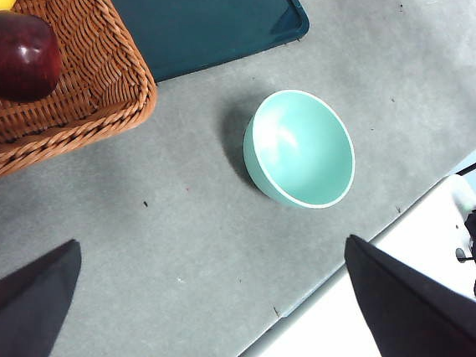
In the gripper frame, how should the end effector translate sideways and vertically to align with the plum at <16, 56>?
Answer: 5.4 inches left; 1.7 inches up
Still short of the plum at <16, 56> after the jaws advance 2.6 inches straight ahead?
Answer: yes
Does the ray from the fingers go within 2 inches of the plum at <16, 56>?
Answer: no
